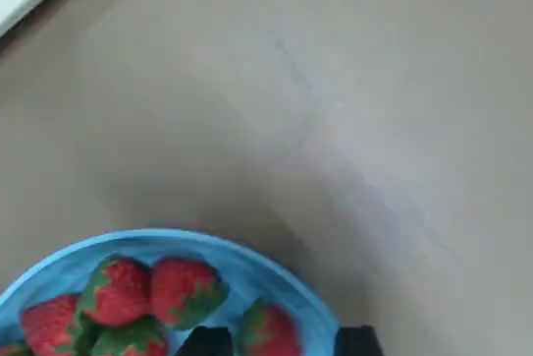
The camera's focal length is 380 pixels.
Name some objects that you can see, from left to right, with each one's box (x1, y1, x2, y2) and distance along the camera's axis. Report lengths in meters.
red strawberry: [79, 256, 150, 326]; 0.164 m
red strawberry: [151, 258, 229, 330]; 0.165 m

